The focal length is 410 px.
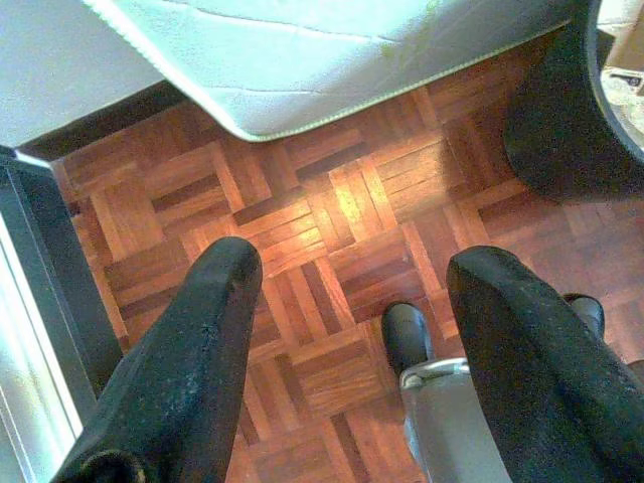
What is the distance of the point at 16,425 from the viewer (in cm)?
58.8

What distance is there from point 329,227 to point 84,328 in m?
0.43

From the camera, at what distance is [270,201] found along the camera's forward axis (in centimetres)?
68.9

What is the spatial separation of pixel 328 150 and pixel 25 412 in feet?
1.99

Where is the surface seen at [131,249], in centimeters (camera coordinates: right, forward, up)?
(-33.3, 71.4, -1.7)

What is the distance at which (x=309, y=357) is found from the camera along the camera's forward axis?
2.242 feet

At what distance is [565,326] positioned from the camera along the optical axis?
67 millimetres

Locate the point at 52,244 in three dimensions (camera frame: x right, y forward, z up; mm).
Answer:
(-441, 669, -7)

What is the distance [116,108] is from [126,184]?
0.451ft

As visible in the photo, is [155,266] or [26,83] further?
[155,266]

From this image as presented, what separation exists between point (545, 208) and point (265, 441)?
0.60 meters

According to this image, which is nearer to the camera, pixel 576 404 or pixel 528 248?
pixel 576 404

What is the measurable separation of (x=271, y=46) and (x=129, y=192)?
453 millimetres

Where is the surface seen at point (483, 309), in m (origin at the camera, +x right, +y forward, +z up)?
(0.034, 0.085, -0.015)

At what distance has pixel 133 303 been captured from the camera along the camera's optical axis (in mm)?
715

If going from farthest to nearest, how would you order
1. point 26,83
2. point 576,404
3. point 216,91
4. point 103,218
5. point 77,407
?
point 103,218 > point 77,407 > point 26,83 > point 216,91 > point 576,404

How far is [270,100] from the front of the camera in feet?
1.63

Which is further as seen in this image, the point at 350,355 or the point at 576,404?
the point at 350,355

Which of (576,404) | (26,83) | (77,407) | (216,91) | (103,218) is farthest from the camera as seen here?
(103,218)

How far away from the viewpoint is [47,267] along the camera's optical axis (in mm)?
644

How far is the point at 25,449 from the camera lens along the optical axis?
0.58 m

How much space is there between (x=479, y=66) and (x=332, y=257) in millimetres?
392

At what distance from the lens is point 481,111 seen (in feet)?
2.17
